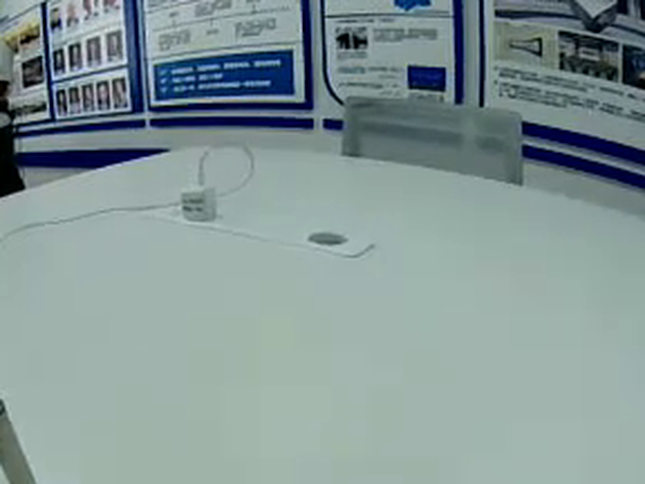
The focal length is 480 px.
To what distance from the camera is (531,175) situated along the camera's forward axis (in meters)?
1.962

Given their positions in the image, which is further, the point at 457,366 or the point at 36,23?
the point at 36,23

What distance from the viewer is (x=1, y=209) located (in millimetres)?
680

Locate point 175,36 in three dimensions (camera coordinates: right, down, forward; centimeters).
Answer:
(-82.4, -129.2, 261.8)

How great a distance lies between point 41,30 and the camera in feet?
10.430

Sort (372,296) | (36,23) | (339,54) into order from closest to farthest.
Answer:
(372,296) < (339,54) < (36,23)

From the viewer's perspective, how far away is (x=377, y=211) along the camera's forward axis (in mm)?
626

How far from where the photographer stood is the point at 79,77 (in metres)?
3.126

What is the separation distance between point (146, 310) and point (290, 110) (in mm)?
2235

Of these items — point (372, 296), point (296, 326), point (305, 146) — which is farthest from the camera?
point (305, 146)

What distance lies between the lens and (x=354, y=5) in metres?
2.098

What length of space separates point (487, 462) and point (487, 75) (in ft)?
6.680

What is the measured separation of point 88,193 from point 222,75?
202.4cm

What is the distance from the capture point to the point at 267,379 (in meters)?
0.260

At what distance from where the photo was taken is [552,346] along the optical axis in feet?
1.032

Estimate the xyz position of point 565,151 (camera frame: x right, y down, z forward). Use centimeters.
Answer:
(106.6, -43.1, 185.2)

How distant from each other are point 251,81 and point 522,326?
7.899 ft

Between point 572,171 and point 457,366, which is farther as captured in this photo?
point 572,171

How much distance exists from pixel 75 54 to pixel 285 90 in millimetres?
1883

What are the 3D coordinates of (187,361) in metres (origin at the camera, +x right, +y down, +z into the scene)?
(-0.082, 0.073, 0.273)

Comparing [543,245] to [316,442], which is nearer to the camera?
[316,442]

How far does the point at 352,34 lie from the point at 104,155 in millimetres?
2100

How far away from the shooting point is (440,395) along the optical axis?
0.833 ft
